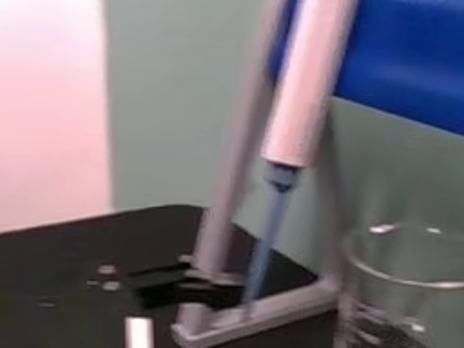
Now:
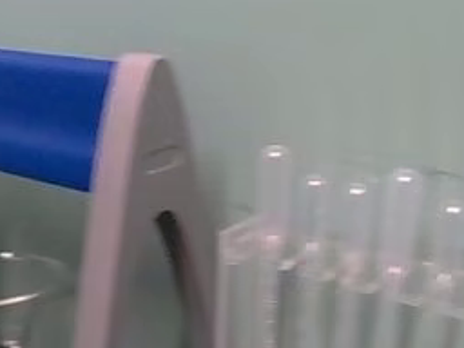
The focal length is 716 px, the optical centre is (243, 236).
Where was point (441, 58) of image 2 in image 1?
out of view
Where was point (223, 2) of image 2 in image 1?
out of view
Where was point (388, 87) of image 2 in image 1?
out of view
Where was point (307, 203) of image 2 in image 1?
out of view
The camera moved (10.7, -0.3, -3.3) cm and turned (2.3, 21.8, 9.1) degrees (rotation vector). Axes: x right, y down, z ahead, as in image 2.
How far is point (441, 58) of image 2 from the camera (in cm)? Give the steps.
In image 1: out of view, so can't triangulate
Depth ≈ 34.9 cm
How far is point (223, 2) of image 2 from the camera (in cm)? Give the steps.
In image 1: out of view, so can't triangulate
Depth ≈ 41.2 cm
